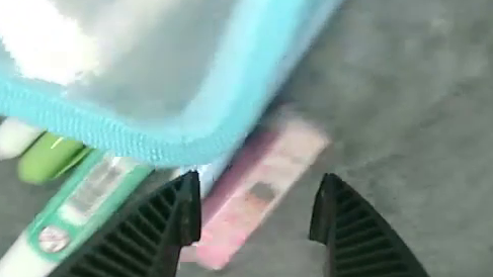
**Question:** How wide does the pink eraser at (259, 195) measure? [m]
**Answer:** ~0.021 meters

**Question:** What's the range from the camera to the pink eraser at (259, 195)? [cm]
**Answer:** ~15.2 centimeters

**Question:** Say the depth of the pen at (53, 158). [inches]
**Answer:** ~5.9 inches

